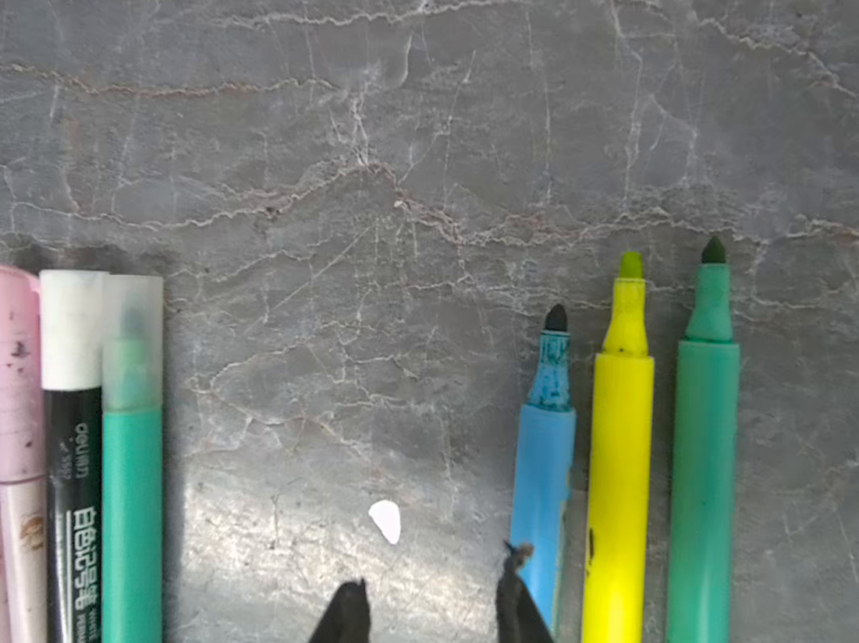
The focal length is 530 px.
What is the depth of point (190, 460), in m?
0.158
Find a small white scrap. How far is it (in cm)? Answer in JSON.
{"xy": [384, 510], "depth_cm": 15.5}
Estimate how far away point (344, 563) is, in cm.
15.6
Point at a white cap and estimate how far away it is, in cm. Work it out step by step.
Pixel: (72, 309)
Opposite edges: (72, 270), (72, 390)
Apparent span = 390 - 270 = 120 px
Real span ~ 3.1 cm
Distance from the camera = focal length * real span / apparent span = 530 * 3.1 / 120 = 13.7 cm
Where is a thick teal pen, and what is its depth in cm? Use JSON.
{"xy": [134, 293], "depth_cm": 14.8}
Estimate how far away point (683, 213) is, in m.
0.148
